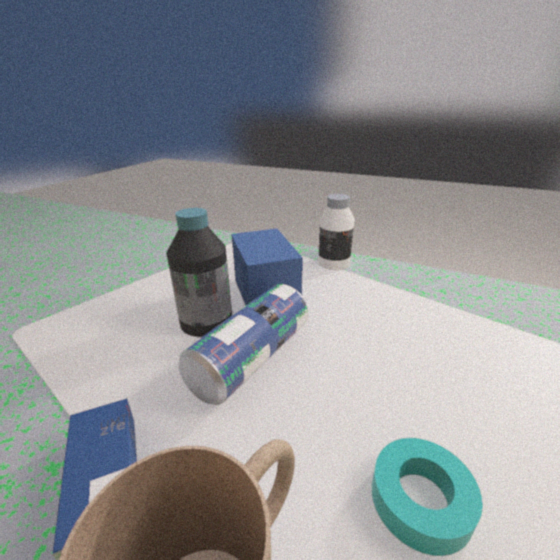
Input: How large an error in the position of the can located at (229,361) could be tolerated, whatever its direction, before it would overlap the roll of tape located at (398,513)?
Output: 115 mm
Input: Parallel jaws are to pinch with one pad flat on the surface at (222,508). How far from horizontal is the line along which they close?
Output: 2 deg
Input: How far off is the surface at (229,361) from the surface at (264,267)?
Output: 127 mm
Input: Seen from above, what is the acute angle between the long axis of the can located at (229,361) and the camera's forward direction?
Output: 35 deg
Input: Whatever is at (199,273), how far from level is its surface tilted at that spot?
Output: 89 deg
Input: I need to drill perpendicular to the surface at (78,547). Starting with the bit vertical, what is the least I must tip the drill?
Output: 90 deg
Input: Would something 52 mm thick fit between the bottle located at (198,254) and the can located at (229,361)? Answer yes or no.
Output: no
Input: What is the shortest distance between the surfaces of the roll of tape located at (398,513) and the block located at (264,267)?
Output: 196 mm
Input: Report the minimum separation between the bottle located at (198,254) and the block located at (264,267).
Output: 19 mm
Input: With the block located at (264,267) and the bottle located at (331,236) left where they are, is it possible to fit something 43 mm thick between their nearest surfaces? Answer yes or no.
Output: yes
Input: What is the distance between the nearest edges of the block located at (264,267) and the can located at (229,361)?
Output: 4 mm
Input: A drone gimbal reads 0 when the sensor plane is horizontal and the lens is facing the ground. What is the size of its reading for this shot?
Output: 61 deg
